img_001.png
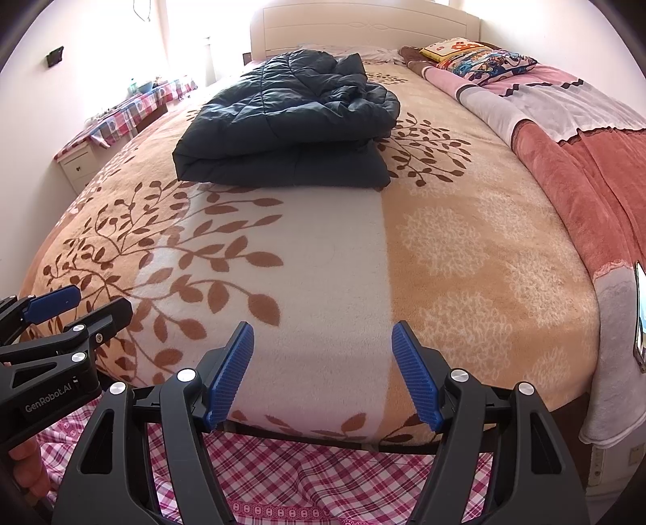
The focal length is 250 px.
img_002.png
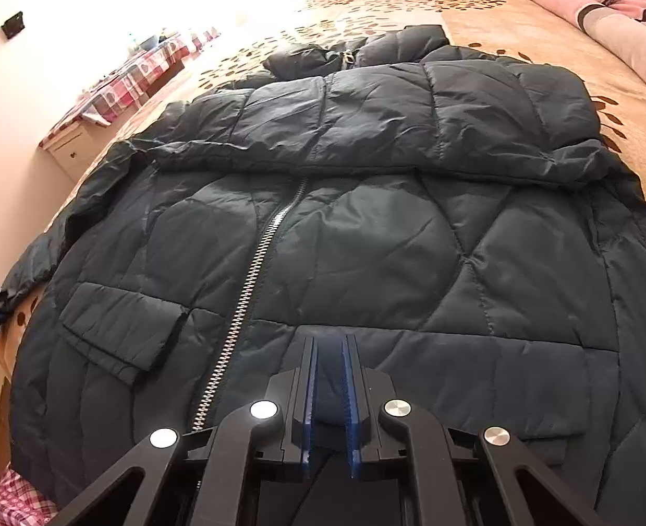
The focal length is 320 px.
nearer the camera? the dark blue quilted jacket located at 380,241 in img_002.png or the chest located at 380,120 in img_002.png the dark blue quilted jacket
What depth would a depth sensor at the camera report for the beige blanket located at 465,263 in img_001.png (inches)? ~8.6 inches
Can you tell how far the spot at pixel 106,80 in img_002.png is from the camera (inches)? ~50.2 inches
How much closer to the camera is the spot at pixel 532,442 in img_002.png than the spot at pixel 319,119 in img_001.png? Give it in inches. 4.9 inches
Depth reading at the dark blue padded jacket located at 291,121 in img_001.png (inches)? ~8.7 inches
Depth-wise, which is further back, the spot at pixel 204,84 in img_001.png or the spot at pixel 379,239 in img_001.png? the spot at pixel 204,84 in img_001.png
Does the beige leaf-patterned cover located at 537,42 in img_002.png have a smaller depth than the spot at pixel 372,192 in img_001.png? no
